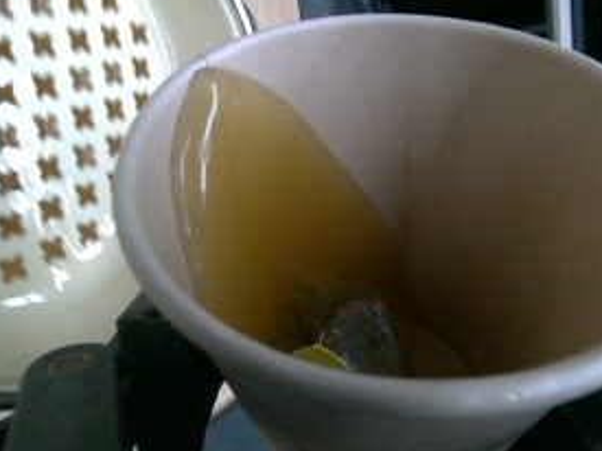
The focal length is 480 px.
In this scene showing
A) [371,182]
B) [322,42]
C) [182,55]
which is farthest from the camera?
[182,55]

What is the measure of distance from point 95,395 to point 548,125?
8.5cm

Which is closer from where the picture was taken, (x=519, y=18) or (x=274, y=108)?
(x=274, y=108)

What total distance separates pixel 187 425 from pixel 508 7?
84.37 inches

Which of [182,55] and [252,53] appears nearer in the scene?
[252,53]

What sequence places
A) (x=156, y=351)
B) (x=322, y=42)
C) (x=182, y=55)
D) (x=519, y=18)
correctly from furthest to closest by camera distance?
(x=519, y=18) > (x=182, y=55) > (x=322, y=42) > (x=156, y=351)

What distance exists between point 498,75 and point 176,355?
7.5 cm

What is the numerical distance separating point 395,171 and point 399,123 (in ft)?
0.051

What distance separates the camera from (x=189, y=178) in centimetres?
8.4

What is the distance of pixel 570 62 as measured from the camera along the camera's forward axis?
0.078m

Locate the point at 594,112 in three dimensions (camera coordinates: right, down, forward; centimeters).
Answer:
(4.9, -1.9, 7.6)

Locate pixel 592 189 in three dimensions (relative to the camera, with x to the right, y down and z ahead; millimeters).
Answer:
(50, -6, 78)

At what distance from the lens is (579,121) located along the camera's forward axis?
79mm

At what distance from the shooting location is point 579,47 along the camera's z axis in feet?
4.647

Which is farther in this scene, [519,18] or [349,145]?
[519,18]

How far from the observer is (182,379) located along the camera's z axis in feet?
0.235

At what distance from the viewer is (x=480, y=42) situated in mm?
87

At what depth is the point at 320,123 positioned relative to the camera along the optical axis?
10.2 cm

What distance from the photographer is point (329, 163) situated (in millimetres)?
112

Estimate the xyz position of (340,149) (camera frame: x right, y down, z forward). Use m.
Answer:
(0.009, -0.017, 0.110)

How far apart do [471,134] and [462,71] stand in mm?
13

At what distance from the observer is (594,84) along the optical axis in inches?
2.97

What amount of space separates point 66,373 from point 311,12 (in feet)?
5.672
